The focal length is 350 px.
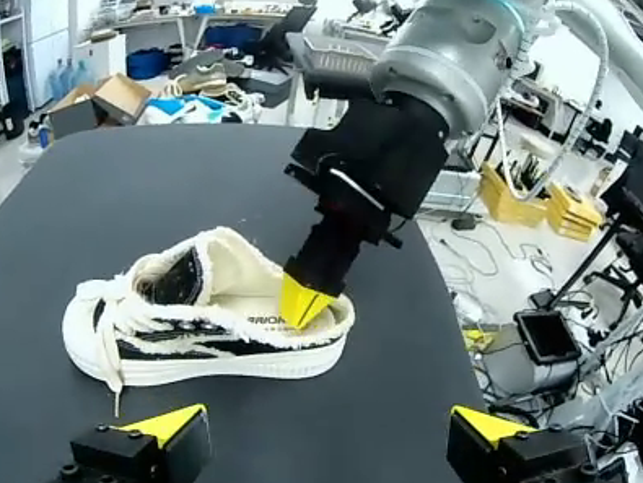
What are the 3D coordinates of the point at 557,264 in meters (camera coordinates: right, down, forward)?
(1.578, 0.098, 1.918)

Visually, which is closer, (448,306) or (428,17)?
(428,17)

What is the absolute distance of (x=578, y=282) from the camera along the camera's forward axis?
6.022 feet

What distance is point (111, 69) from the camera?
2.63m

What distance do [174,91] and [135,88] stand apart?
338mm

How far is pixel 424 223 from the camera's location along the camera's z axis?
188.4 centimetres

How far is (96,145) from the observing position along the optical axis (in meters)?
0.55

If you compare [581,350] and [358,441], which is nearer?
[358,441]

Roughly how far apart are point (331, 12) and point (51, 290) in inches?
179.41

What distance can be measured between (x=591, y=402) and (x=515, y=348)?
0.33 meters

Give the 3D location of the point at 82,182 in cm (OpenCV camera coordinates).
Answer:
(-38.6, -11.0, 45.7)

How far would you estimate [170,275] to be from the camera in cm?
23.2

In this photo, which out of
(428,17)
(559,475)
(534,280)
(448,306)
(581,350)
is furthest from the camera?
(534,280)

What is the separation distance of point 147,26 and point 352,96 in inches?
151.22

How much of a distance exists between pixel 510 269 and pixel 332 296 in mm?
1839

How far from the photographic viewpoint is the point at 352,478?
8.73 inches

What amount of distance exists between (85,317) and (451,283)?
157.1 cm

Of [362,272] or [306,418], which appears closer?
[306,418]

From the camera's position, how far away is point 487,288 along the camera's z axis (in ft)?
5.23

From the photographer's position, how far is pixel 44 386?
0.22 m

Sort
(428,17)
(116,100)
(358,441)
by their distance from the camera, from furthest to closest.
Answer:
(116,100)
(358,441)
(428,17)

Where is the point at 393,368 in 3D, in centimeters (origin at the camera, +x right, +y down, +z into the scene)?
(6.8, 12.0, 30.7)

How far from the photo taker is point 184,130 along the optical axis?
0.62 m
